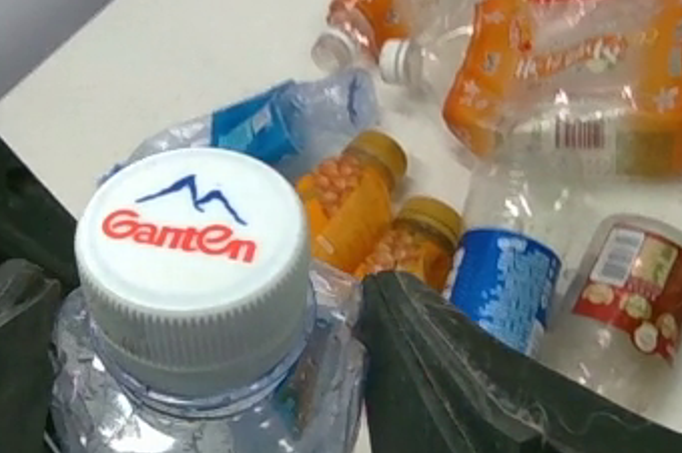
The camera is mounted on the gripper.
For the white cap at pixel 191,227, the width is 0.029 metres.
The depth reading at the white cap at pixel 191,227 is 0.115 metres.
